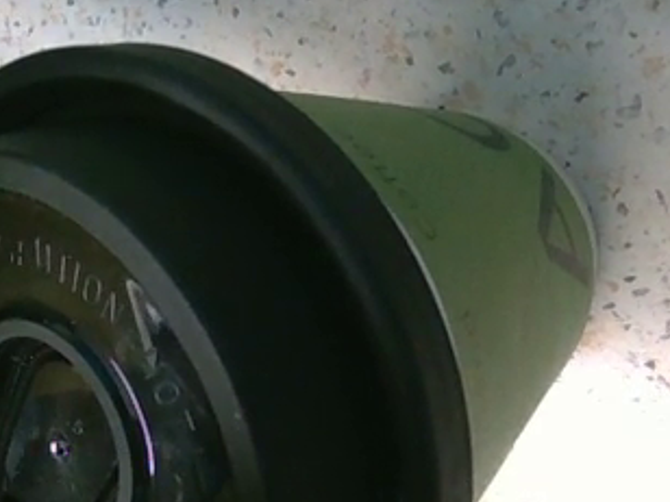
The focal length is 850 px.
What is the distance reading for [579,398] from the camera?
185mm

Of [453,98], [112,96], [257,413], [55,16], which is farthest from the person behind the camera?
[55,16]

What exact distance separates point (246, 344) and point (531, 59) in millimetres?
118

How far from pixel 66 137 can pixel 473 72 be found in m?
0.11

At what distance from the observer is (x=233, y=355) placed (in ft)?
0.27

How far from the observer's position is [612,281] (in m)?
0.18

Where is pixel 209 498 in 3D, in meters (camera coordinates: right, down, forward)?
(-0.013, 0.026, 0.089)

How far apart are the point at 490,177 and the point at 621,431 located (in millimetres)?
74

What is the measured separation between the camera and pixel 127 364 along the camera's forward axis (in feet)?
0.30

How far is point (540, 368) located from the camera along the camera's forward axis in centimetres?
14.2

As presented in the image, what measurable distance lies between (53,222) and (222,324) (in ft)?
0.08

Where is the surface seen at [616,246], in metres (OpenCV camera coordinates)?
(0.057, -0.001, 0.176)

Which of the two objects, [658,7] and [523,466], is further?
[523,466]

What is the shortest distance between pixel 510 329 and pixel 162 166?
0.190ft

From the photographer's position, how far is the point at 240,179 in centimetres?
9.5

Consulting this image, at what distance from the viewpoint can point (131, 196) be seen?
87 mm

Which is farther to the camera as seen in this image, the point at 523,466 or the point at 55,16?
the point at 55,16

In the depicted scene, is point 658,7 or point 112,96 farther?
point 658,7

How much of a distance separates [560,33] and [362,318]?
0.11 metres

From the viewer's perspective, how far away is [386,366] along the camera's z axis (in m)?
0.09

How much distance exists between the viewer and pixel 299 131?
9.3 centimetres

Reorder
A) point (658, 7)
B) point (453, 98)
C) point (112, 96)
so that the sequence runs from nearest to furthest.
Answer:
1. point (112, 96)
2. point (658, 7)
3. point (453, 98)

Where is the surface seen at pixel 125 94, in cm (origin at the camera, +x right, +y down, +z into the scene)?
(-2.5, -1.8, 10.2)
